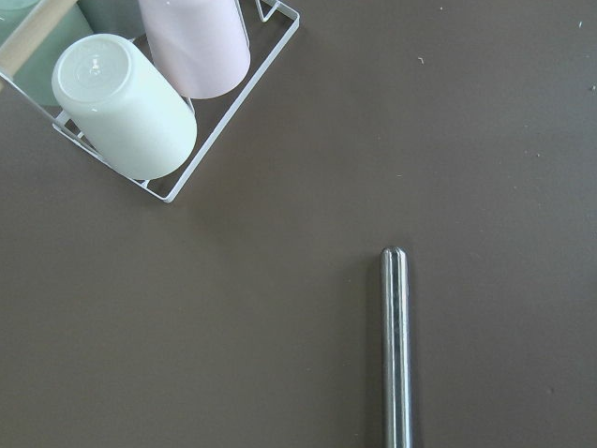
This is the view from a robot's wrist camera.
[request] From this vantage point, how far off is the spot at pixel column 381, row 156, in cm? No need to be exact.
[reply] around 42 cm
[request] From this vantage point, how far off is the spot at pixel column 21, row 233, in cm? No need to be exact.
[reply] around 40 cm
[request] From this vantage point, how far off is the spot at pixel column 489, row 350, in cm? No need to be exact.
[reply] around 39 cm
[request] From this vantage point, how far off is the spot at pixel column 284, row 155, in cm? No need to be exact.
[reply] around 42 cm
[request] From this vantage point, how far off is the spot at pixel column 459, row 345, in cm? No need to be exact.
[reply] around 39 cm
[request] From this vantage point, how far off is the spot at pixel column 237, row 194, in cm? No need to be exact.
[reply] around 41 cm
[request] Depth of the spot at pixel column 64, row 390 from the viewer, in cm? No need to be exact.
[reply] around 38 cm
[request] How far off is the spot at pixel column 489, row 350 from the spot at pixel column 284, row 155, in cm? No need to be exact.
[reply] around 26 cm
